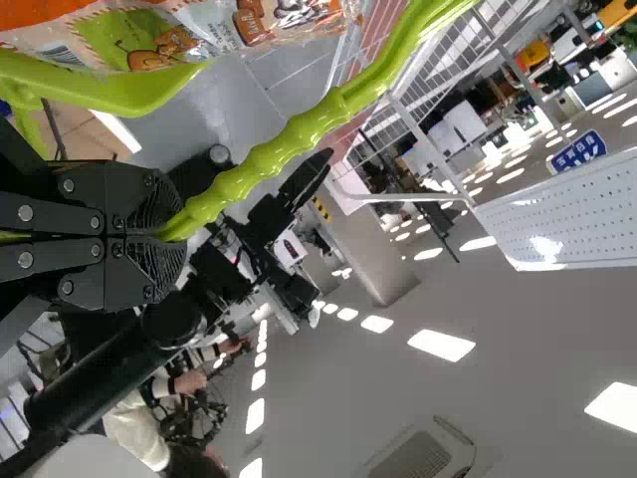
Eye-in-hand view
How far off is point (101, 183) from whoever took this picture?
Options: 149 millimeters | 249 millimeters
149 millimeters
